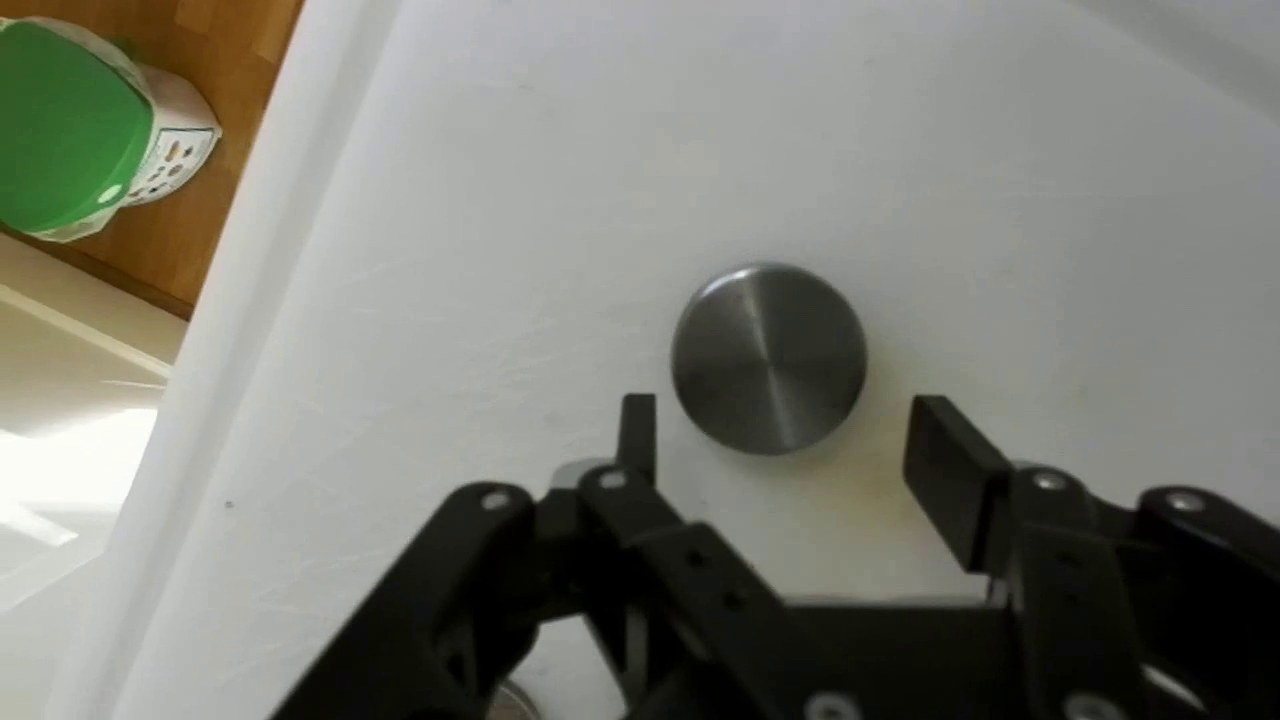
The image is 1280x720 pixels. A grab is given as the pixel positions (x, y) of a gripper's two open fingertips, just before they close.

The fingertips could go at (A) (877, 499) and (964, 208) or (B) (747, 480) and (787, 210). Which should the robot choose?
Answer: B

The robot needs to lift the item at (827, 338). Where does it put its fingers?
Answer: [[631, 381], [906, 319]]

